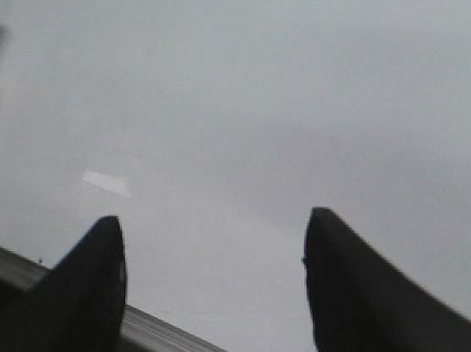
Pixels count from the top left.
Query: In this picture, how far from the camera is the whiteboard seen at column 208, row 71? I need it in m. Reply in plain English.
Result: Seen from the camera, the whiteboard seen at column 208, row 71 lies at a depth of 0.337 m.
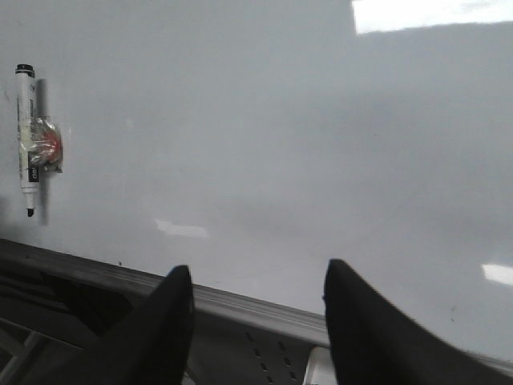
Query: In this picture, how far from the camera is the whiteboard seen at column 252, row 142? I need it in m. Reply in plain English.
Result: Seen from the camera, the whiteboard seen at column 252, row 142 lies at a depth of 0.304 m.
